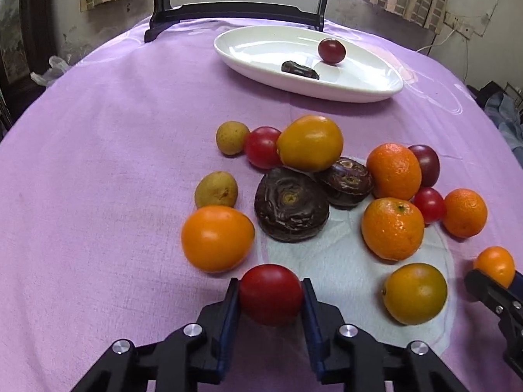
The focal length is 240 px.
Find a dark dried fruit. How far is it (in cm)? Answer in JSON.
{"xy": [299, 69], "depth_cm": 20.5}
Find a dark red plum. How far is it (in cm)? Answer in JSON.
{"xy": [331, 50], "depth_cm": 25.9}
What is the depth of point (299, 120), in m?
0.133
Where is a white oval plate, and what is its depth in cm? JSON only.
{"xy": [350, 89], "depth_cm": 18.5}
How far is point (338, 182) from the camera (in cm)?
14.7
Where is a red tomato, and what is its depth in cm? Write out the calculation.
Pixel: (270, 294)
Edges: (239, 295), (303, 295)
Size in the image = 303 − 239 = 64 px
Real size ≈ 2.9 cm
Depth = focal length × real size ÷ size in the image = 240 × 2.9 ÷ 64 = 10.9 cm
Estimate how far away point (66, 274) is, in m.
0.114
